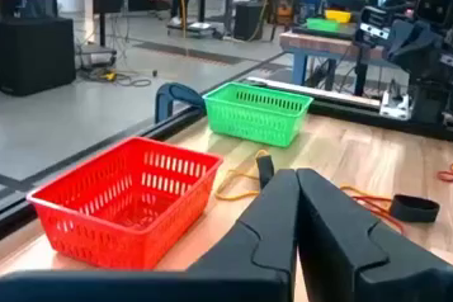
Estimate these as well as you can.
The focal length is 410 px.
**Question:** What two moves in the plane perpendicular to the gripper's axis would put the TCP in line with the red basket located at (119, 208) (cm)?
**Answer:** 15.7 left; 17.8 down

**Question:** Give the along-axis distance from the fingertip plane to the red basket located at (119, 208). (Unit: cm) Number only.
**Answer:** 27.0

